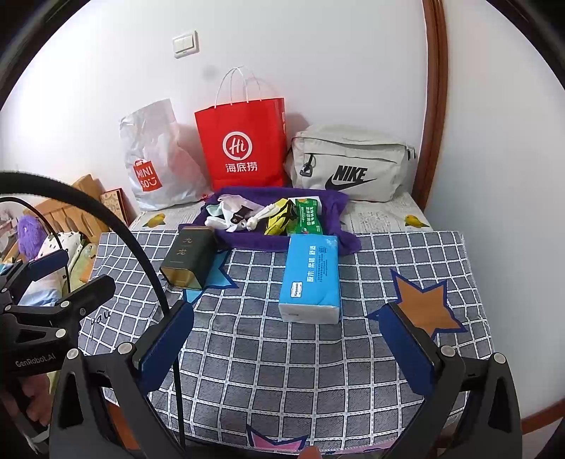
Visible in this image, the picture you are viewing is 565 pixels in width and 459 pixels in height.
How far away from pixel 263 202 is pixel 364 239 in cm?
29.5

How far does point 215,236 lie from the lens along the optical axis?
449mm

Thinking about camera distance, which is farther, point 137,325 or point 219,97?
point 219,97

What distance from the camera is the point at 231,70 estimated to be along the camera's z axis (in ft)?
1.664

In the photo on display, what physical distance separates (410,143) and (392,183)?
241 mm

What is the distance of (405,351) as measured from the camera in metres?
0.076

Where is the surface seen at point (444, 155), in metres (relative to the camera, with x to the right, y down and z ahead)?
(0.532, -0.286, 0.553)

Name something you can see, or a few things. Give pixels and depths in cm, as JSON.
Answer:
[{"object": "yellow pouch", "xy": [277, 219], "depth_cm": 49.0}, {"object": "red paper bag", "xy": [244, 141], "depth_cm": 53.9}, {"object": "green packet", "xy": [309, 214], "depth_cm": 49.4}, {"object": "beige Nike bag", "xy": [350, 166], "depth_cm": 54.5}, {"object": "white Miniso bag", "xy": [155, 159], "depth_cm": 49.1}, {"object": "dark tea tin", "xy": [187, 260], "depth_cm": 36.8}]

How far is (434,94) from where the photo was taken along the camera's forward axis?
46.7 centimetres

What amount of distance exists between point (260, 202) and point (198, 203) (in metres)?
0.206

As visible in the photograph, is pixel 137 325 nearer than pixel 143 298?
Yes

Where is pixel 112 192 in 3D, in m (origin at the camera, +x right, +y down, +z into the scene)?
(-0.826, -0.225, 0.767)

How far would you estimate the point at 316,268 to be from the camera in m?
0.340

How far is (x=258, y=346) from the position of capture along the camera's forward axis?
30.5cm

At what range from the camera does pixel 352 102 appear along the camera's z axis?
0.571 metres

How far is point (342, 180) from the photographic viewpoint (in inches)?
22.01

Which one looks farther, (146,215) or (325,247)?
(146,215)

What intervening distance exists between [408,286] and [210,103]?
0.758 metres
